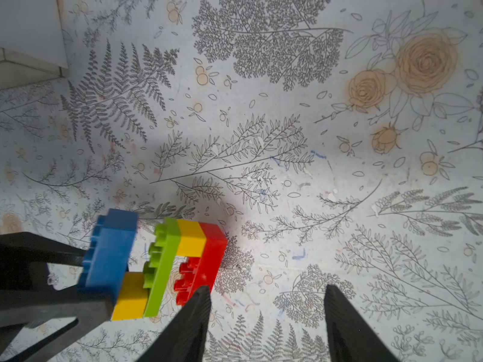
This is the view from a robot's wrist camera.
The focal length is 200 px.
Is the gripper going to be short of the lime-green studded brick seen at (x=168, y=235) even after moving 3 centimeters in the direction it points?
Yes.

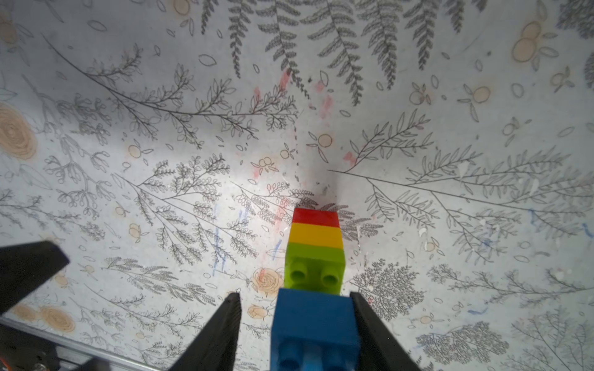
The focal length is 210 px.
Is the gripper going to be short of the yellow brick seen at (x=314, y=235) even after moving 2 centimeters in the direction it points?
Yes.

